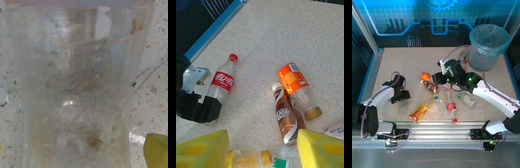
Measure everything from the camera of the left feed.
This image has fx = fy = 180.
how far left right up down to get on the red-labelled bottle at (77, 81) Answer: Slide 0.4 cm right and 1.6 cm up.
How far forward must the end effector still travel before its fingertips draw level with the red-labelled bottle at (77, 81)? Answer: About 3.8 cm.
